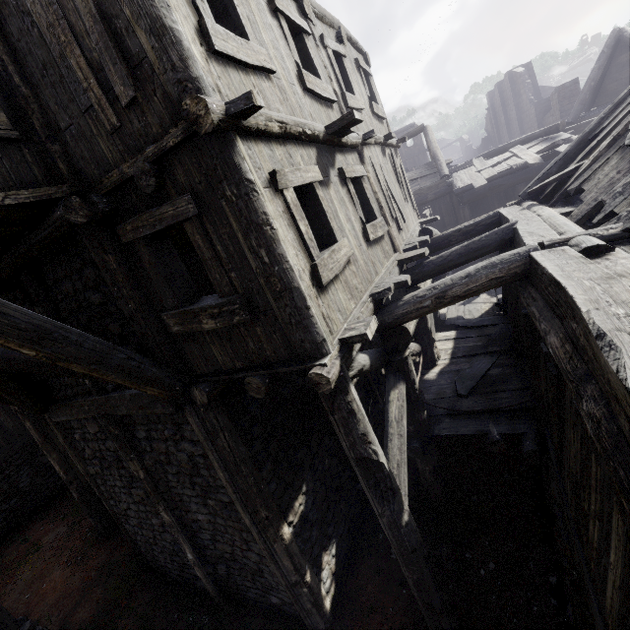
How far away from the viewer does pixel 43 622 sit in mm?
7805

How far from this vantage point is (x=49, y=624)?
7.63 metres

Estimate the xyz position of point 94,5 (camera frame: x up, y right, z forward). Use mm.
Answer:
(2929, -2091, 2980)

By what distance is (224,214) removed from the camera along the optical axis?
11.0ft

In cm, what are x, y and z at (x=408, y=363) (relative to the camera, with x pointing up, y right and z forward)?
(-85, 162, 550)

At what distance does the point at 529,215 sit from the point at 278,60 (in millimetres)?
5206

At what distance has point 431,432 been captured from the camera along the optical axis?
6.04 metres

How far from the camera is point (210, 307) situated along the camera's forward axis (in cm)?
386

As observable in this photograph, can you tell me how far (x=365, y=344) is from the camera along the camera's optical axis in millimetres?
10102

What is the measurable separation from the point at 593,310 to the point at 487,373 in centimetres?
496

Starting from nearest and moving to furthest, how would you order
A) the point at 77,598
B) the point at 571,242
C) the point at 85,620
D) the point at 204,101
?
the point at 204,101, the point at 571,242, the point at 85,620, the point at 77,598

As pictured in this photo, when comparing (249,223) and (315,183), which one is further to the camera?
(315,183)

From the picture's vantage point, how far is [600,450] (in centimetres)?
210

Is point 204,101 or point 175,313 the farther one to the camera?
point 175,313

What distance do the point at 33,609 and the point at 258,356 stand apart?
10575 mm

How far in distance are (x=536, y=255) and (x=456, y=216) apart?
1456 cm

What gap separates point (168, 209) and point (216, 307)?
1.21 m

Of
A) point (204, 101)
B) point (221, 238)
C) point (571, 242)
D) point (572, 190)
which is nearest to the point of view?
point (204, 101)

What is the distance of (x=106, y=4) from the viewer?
2961 mm

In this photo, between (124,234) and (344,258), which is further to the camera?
(344,258)

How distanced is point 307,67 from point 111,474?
9376 millimetres

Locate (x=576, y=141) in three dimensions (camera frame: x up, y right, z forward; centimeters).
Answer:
(375, 565, 680)

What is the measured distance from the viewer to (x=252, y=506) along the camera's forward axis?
5016 millimetres
